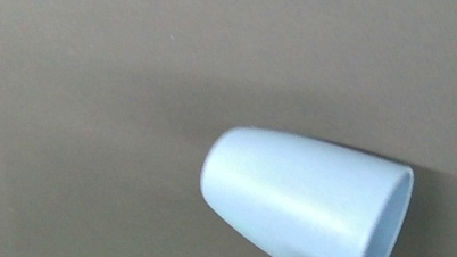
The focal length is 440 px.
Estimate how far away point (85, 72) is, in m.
0.358
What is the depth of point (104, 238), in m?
0.395
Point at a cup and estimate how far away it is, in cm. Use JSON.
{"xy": [300, 208], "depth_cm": 21.4}
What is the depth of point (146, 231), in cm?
36.8
